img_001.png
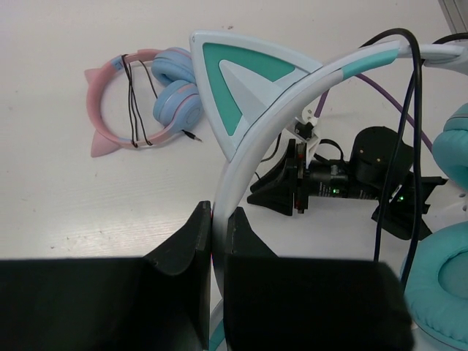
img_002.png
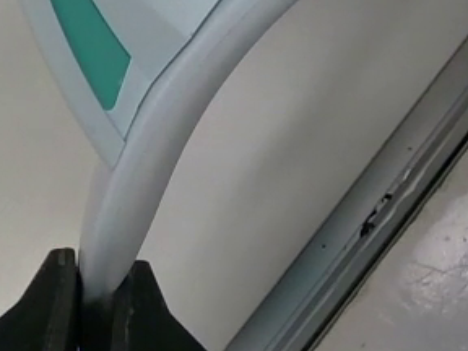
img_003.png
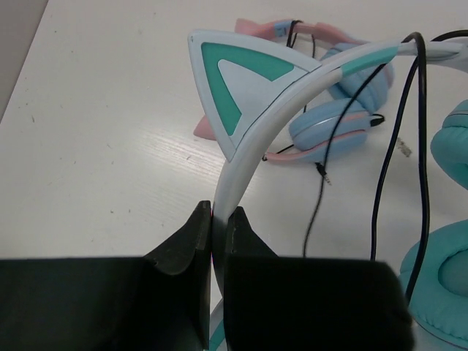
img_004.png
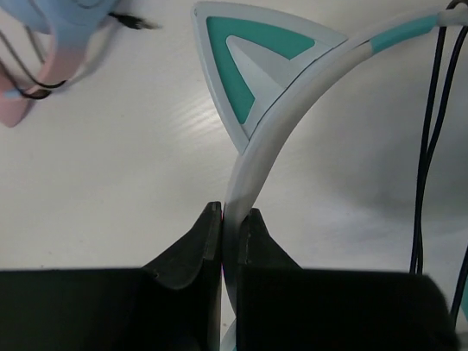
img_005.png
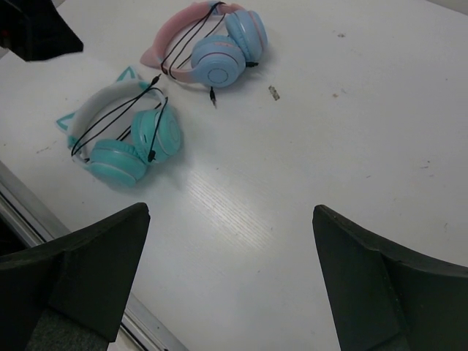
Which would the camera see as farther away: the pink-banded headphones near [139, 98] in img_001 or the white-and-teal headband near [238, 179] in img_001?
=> the pink-banded headphones
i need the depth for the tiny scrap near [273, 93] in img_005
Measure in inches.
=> 19.3 inches
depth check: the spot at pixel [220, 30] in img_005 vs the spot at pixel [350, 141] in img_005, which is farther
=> the spot at pixel [220, 30] in img_005
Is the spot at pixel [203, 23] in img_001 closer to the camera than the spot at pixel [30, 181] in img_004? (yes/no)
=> no
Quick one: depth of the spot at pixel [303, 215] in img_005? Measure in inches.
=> 16.3 inches
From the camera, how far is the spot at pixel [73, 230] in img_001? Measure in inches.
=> 18.2 inches
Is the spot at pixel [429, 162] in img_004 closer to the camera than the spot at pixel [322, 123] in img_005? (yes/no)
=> yes
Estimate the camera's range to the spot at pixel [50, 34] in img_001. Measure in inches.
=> 21.4 inches
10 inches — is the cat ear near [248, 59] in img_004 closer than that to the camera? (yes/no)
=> yes
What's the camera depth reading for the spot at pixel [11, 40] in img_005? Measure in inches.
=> 12.2 inches
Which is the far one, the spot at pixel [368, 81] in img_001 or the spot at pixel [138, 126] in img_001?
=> the spot at pixel [368, 81] in img_001
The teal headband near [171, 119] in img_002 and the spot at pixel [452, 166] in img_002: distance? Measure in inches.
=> 14.4 inches
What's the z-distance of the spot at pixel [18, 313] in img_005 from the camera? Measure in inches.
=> 2.5 inches
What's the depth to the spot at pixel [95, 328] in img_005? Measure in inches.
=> 3.8 inches
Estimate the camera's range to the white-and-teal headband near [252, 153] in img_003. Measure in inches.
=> 4.7 inches
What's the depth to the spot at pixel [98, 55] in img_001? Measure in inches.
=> 21.4 inches
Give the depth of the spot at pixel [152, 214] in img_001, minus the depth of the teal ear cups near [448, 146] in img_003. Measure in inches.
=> 13.3 inches
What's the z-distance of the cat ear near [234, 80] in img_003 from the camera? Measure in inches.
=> 4.5 inches
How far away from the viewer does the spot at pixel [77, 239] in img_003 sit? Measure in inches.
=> 15.9 inches
